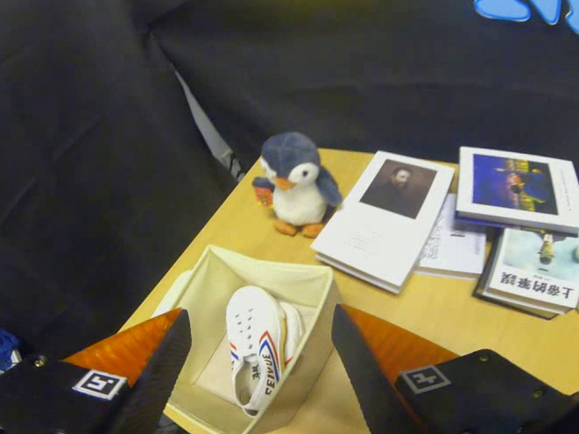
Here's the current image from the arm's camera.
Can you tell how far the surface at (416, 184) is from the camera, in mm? 484 millimeters
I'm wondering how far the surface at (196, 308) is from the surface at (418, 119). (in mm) 626 millimeters
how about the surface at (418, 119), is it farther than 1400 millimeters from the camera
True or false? False
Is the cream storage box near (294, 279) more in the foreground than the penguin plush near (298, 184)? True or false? True
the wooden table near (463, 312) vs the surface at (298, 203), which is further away The surface at (298, 203)
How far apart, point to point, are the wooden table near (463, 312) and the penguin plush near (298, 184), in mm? 360 millimeters
